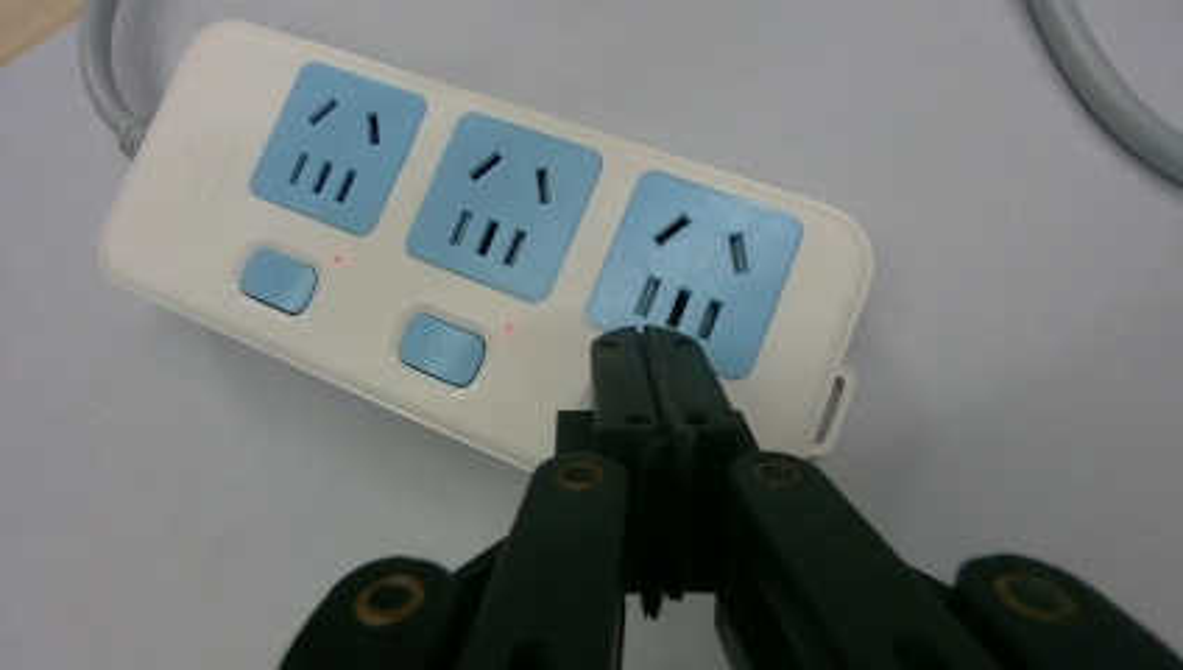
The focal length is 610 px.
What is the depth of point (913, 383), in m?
0.138
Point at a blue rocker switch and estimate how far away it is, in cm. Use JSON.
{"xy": [280, 280], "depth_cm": 13.4}
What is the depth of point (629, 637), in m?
0.137
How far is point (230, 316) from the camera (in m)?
0.135
